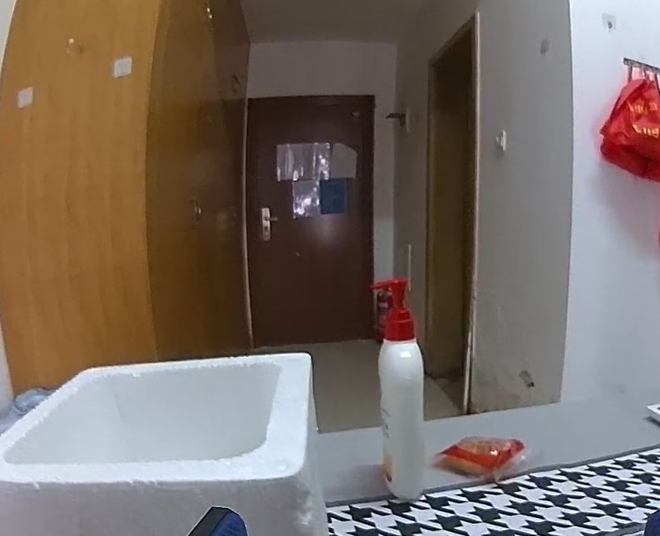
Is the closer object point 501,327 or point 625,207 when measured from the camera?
point 625,207

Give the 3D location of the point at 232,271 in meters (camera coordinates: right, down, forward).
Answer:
(-0.657, 0.006, 3.200)

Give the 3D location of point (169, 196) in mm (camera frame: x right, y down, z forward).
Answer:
(-570, -267, 1630)

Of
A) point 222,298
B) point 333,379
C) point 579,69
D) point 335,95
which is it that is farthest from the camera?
point 335,95

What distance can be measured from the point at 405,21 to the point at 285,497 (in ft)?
12.356

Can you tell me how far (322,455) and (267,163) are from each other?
3.549 metres

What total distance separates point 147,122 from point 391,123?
285.1 centimetres

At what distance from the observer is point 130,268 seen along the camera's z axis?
1.368 meters

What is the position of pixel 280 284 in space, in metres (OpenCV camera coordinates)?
(-0.410, 0.128, 3.939)

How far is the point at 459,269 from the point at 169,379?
2.689m

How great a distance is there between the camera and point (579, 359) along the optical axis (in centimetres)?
137.6

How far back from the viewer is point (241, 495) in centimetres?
16.6

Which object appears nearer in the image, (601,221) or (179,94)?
(601,221)

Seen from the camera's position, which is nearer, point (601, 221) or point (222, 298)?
point (601, 221)

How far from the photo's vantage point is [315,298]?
3972mm

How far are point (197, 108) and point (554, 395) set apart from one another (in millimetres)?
1859

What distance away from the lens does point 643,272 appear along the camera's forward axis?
136.1 centimetres

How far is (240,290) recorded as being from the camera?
3.498 meters

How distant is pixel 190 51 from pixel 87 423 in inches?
72.51

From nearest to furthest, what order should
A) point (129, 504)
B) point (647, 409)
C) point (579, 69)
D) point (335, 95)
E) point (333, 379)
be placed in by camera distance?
1. point (129, 504)
2. point (647, 409)
3. point (579, 69)
4. point (333, 379)
5. point (335, 95)

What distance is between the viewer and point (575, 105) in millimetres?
1300

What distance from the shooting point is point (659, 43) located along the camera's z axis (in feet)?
4.232

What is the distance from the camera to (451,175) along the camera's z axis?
280.2 cm
